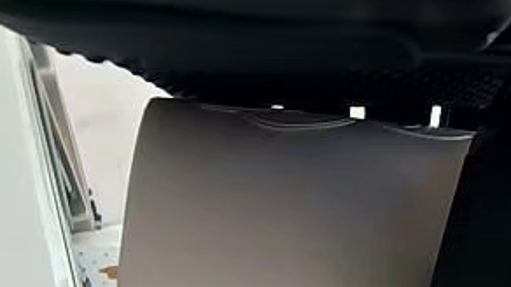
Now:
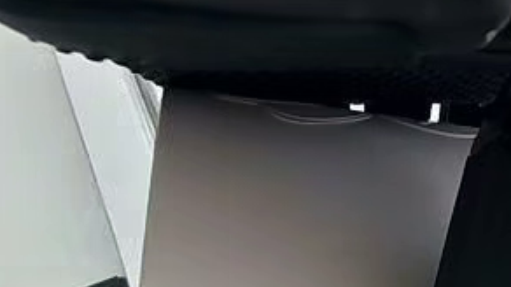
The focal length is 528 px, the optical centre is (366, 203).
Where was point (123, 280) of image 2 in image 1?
out of view
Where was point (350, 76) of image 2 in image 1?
on the gripper
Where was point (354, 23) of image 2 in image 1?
on the gripper
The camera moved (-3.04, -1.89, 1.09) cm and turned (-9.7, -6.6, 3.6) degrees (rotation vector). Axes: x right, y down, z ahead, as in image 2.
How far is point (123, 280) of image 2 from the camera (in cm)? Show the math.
Match in image 1: out of view, so can't triangulate
Depth by eye ≈ 36.1 cm
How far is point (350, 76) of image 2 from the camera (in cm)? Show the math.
Match in image 1: it moves with the camera, so can't triangulate
Depth by eye ≈ 8.1 cm
